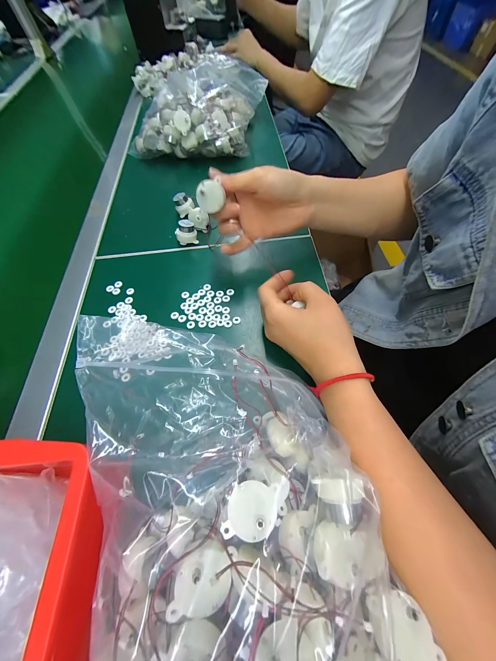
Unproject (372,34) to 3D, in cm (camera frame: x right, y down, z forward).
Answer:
(27.8, -66.3, 54.2)

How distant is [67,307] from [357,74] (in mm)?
819

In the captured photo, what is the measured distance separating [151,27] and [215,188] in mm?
930

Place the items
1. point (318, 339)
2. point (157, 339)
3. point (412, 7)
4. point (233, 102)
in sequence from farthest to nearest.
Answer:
point (412, 7)
point (233, 102)
point (157, 339)
point (318, 339)

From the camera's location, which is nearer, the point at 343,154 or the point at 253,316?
the point at 253,316

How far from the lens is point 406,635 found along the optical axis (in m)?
0.14

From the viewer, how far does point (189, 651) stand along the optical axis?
0.12 metres

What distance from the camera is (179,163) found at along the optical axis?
513 millimetres

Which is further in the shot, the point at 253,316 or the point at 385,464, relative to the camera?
the point at 253,316

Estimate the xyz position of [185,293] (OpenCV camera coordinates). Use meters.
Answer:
(-0.088, -0.052, 0.340)

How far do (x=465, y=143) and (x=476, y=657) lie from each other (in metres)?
0.34

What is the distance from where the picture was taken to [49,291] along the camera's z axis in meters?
0.88

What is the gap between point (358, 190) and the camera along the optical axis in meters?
0.31

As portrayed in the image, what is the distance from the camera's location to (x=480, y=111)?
7.24 inches

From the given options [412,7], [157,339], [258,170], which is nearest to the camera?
[258,170]

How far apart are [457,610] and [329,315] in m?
0.20

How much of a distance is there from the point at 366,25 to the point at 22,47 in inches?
50.90

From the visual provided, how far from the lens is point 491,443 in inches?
7.11

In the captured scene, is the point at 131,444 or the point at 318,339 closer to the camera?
the point at 131,444

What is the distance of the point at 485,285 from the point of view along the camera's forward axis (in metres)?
0.19

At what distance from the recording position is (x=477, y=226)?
0.20 meters

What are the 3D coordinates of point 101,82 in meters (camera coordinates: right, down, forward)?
(-0.679, -1.152, 1.124)

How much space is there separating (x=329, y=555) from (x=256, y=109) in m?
0.80
